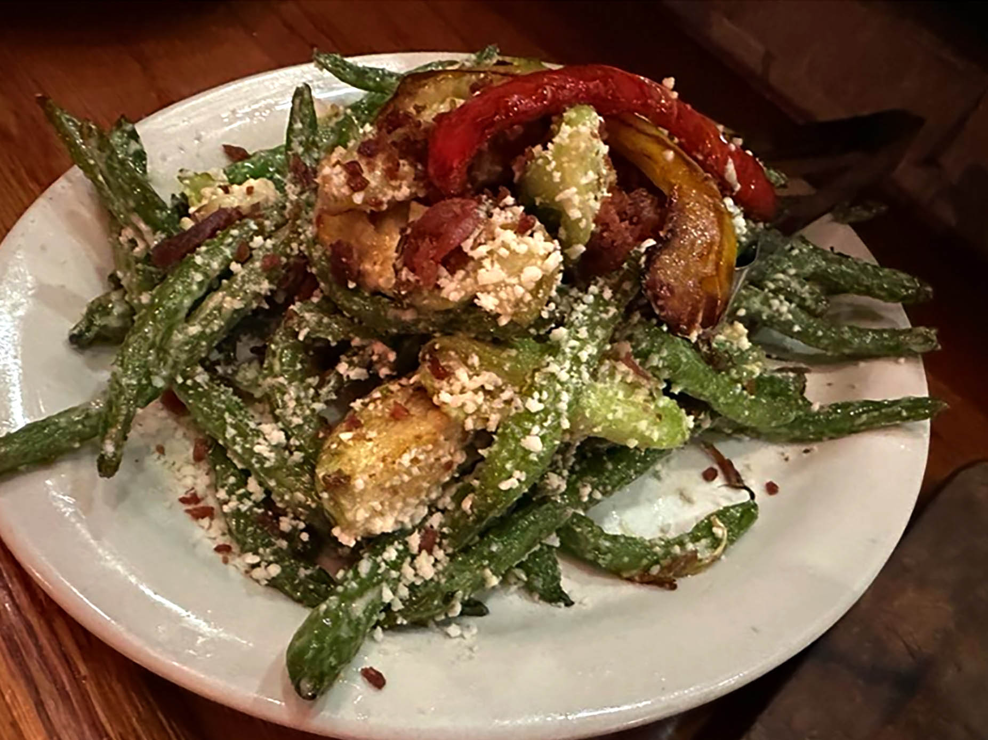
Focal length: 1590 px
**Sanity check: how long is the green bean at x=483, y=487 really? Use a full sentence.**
Measured end to end, the green bean at x=483, y=487 is approximately 121 mm.

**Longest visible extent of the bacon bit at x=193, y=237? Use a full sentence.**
Along its longest axis, the bacon bit at x=193, y=237 measures 25 mm.

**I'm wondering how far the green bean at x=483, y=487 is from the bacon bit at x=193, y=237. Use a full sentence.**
The segment joining the bacon bit at x=193, y=237 and the green bean at x=483, y=487 has a length of 101 mm.

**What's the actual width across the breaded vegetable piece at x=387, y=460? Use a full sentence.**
A gripper closing on the breaded vegetable piece at x=387, y=460 needs an opening of about 26 mm.

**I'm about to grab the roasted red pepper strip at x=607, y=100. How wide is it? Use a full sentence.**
Measured across, the roasted red pepper strip at x=607, y=100 comes to 11 mm.

